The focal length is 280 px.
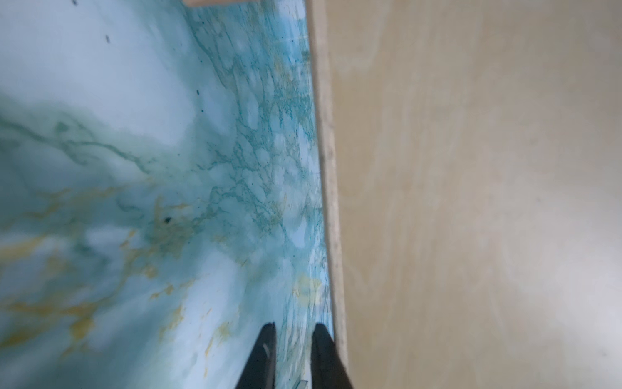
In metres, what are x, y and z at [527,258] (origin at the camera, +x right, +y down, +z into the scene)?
(0.059, 0.016, 0.083)

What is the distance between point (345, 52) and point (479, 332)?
3.30 inches

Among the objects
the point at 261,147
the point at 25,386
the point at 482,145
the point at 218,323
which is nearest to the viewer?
the point at 25,386

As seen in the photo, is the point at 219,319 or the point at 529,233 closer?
the point at 529,233

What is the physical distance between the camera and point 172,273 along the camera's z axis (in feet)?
0.306

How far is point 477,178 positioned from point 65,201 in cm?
9.9

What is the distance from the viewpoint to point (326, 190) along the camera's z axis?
7.7 cm

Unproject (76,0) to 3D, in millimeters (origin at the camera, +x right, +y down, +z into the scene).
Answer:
(-54, -42, 58)

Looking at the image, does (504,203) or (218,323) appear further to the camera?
(218,323)

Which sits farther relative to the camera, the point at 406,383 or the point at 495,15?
the point at 406,383

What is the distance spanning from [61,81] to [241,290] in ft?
0.385

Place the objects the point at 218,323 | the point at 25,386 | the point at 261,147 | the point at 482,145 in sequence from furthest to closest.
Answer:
the point at 261,147 → the point at 218,323 → the point at 482,145 → the point at 25,386

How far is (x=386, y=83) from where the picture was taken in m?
0.069

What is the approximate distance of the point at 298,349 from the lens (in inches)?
10.97

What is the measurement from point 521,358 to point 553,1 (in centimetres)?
9.0

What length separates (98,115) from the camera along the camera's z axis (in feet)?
0.212

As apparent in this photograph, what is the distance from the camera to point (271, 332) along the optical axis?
89mm

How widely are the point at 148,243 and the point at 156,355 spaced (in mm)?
34

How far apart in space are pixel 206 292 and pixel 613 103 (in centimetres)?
13.5

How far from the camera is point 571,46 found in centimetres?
6.7

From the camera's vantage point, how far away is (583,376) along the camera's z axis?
9.2 cm

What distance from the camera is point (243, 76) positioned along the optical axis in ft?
0.502

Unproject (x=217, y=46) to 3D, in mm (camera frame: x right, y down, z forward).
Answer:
(-44, -65, 125)
